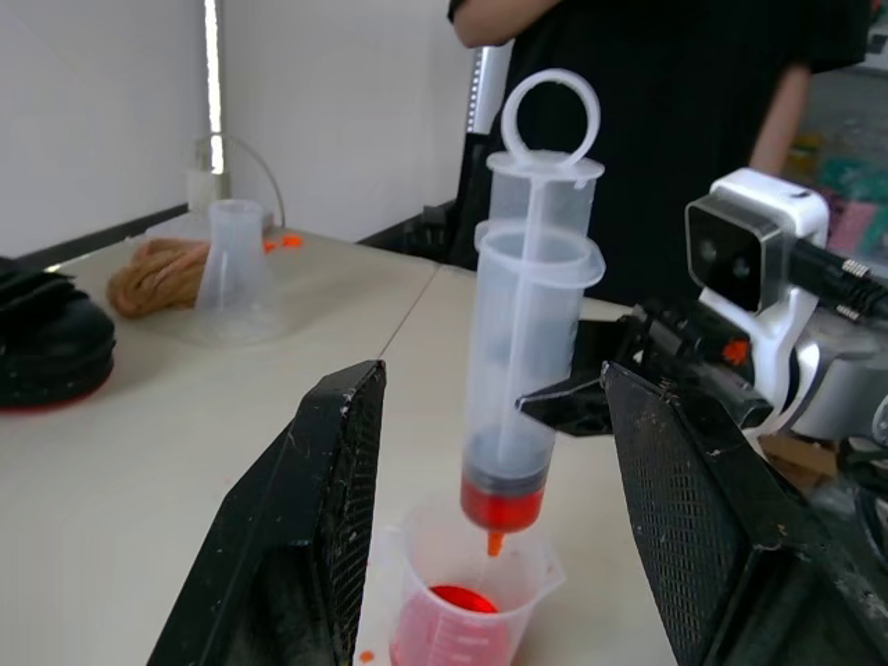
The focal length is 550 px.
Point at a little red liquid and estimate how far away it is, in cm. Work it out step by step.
Pixel: (501, 514)
Opposite edges: (460, 502), (539, 513)
Span in the image = √((539 - 460)² + (513 - 502)²) = 80 px
Real span ≈ 3.5 cm
Distance = focal length · real span / span in the image = 550 · 3.5 / 80 = 24.1 cm
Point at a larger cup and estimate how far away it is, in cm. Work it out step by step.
Pixel: (458, 638)
Opposite edges: (403, 580), (560, 584)
Span in the image = √((560 - 403)² + (584 - 580)²) = 157 px
Real span ≈ 7.3 cm
Distance = focal length · real span / span in the image = 550 · 7.3 / 157 = 25.6 cm
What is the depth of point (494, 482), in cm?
23.0
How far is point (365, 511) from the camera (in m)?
0.079
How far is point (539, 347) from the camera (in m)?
0.203
